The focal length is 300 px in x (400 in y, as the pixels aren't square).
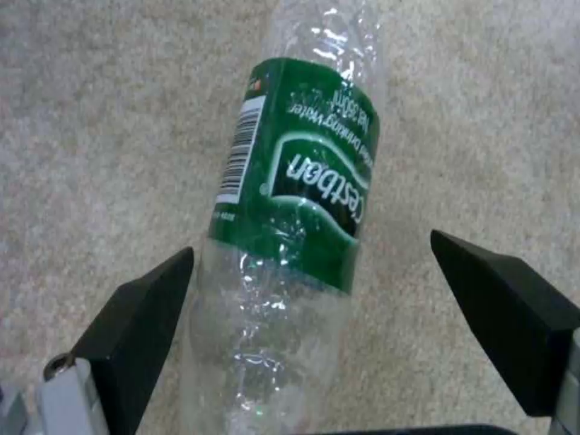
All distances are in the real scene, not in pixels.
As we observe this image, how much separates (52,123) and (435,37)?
22.1cm

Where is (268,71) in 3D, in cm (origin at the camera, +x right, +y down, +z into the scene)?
(-0.9, -4.4, 11.9)

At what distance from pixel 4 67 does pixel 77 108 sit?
31 mm

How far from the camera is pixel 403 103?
0.183 metres

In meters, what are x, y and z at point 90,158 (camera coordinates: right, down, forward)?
(-0.088, -0.020, 0.131)

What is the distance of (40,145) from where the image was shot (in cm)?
12.7

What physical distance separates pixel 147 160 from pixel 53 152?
38 mm

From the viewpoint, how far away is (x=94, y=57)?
0.136 m

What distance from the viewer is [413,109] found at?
0.605 feet

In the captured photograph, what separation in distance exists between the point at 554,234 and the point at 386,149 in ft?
0.424

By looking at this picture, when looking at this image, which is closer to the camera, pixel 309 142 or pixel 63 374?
pixel 63 374

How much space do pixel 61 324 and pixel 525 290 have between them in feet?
0.533

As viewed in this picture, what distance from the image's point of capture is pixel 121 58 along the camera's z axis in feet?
0.458

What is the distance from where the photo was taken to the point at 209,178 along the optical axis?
14.4cm

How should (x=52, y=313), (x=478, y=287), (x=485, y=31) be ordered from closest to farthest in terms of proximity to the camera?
(x=478, y=287)
(x=52, y=313)
(x=485, y=31)

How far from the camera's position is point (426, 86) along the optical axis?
18.9cm

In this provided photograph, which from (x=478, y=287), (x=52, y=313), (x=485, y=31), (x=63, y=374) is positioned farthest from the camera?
(x=485, y=31)

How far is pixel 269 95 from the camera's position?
11.6cm

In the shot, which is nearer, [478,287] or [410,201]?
[478,287]

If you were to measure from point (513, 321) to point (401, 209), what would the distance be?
0.298ft

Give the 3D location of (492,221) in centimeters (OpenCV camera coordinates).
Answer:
(12.8, 0.2, 18.7)

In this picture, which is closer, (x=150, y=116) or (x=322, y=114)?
(x=322, y=114)

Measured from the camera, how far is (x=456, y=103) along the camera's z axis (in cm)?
19.4
